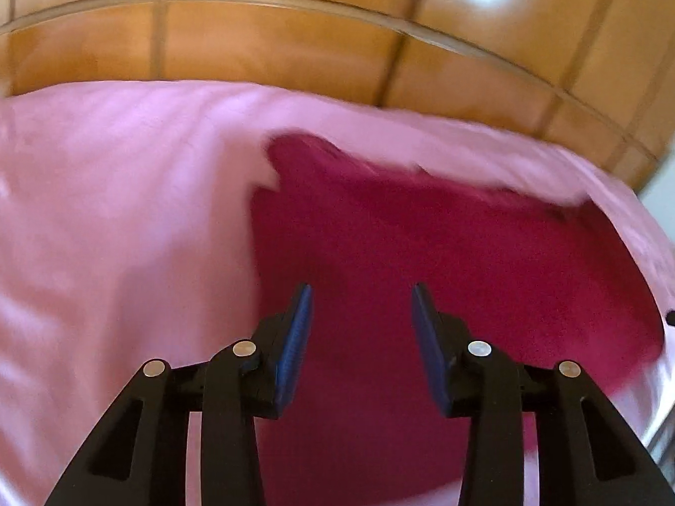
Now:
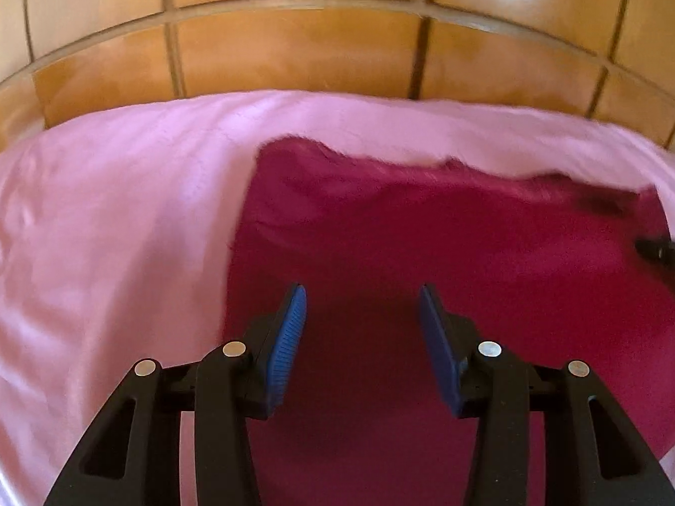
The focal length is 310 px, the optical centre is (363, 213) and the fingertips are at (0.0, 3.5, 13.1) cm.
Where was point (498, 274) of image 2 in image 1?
[473, 274]
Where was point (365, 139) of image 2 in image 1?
[344, 141]
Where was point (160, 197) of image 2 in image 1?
[153, 180]
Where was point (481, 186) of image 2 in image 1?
[454, 191]
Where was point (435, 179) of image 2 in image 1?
[415, 182]
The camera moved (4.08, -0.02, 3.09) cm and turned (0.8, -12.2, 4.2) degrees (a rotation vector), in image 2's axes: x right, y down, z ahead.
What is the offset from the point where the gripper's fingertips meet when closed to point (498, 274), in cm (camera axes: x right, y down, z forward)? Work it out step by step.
In image 1: (473, 274)
Lens distortion: too large to triangulate
Depth by eye ≈ 16.6 cm
Right of the camera ≈ 7.9 cm
Down from the camera ≈ 3.6 cm
Offset = (right, down, depth) - fingertips = (7.9, 3.6, 16.6) - (0.0, 3.5, 13.1) = (7.9, 0.1, 3.5) cm
Between the fingers? no
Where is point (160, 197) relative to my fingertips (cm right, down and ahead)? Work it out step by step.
In image 1: (153, 180)
Lens distortion: significant, but it mostly cancels in the depth
Corrected for the turn = (153, 180) rotated by (-0.8, 12.2, -4.2) degrees = (237, 199)
Parallax in x = 237 - 160 = 77 px
Pixels from centre = 237 - 363 = -126 px
Depth = (focal length * move right - pixels from centre * move ahead) / parallax = (310 * 4.08 - (-126) * 3.09) / 77 = (1264.8 - (-389.34)) / 77 = 1654.14 / 77 = 21.5 cm
Right of the camera ≈ -16.7 cm
Down from the camera ≈ -1.3 cm
Offset = (right, down, depth) - fingertips = (-16.7, -1.3, 21.5) - (0.0, 3.5, 13.1) = (-16.7, -4.8, 8.4) cm
Between the fingers? no
